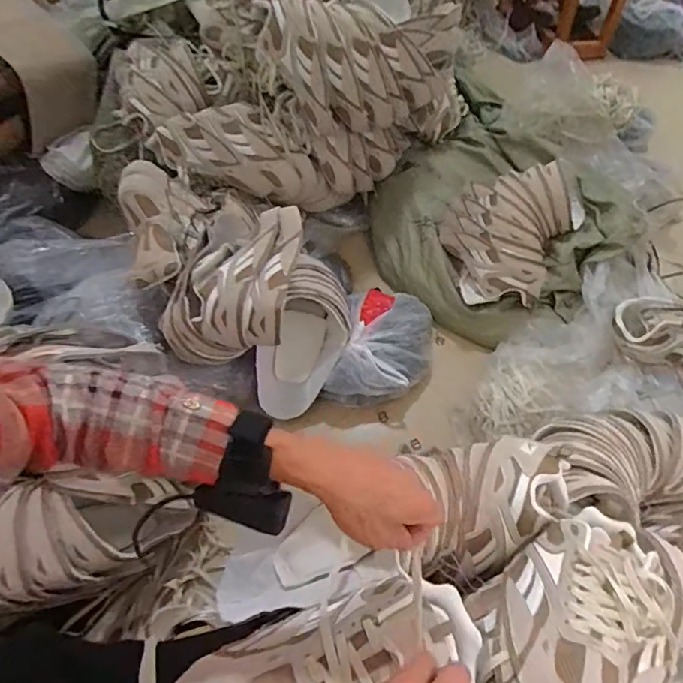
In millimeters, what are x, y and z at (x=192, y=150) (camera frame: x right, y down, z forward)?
(-294, -381, 1039)

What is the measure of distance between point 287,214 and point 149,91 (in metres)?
0.535

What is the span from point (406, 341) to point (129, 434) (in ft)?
2.457

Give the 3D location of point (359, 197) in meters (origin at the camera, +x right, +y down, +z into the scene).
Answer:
(0.048, -0.369, 1.295)

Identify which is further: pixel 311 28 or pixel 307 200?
pixel 307 200

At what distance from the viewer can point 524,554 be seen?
553 mm

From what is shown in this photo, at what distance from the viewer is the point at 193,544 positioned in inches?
33.98

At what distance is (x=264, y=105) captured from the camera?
118.8 centimetres

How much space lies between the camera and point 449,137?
4.684 feet

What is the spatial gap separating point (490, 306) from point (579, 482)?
0.490 metres

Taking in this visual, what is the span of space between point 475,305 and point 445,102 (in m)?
0.620

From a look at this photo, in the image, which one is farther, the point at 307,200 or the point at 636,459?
the point at 307,200

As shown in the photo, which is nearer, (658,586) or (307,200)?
(658,586)

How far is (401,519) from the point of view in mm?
384

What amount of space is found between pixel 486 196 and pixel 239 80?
0.629m

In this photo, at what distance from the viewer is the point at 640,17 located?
6.335 feet

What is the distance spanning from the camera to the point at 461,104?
1.406 metres

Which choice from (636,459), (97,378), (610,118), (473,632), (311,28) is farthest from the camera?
(610,118)

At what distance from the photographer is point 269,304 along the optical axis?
81.2cm

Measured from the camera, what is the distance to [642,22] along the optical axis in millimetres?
1940

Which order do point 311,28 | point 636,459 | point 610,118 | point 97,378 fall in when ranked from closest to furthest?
1. point 97,378
2. point 636,459
3. point 311,28
4. point 610,118

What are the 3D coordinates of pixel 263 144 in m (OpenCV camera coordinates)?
(-0.162, -0.416, 1.087)

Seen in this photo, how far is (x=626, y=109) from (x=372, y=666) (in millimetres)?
1478
